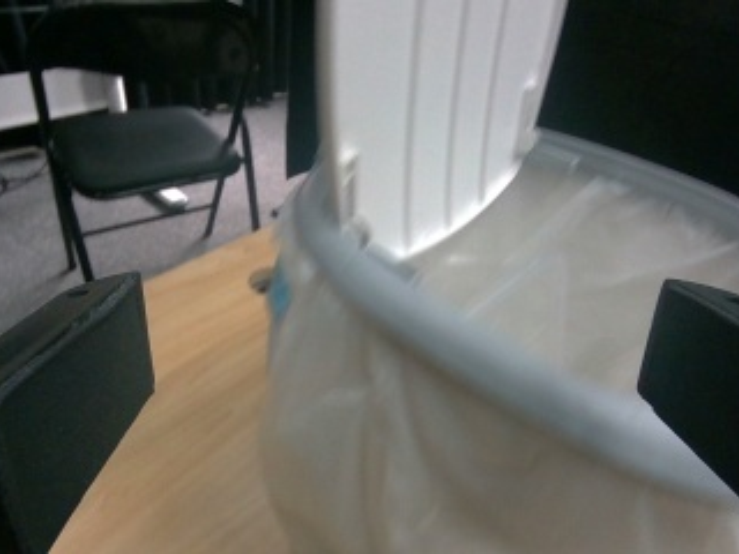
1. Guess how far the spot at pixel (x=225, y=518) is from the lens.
33.3 centimetres
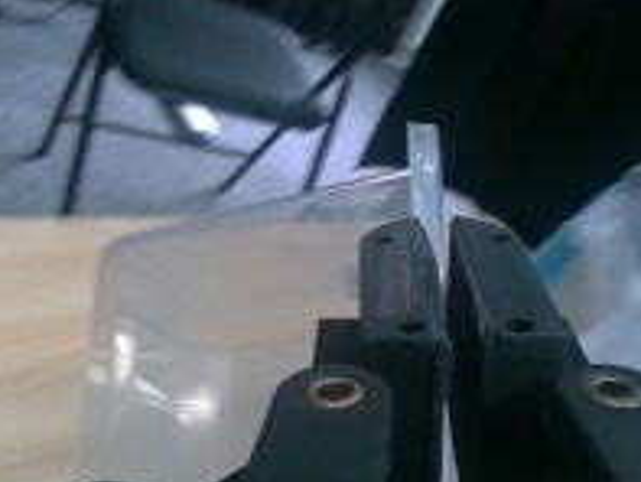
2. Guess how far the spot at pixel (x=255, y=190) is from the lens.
177.3 centimetres
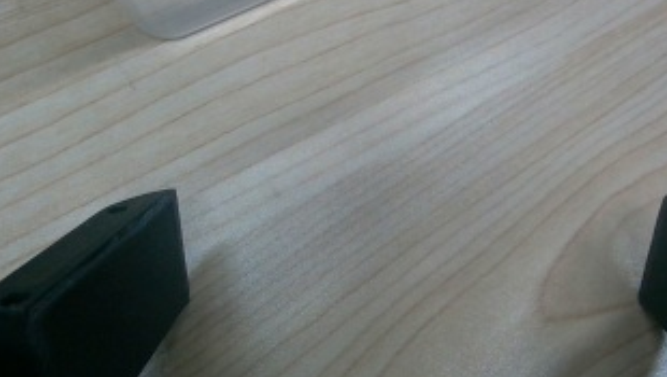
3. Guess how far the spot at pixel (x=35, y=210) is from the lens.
11.1 centimetres
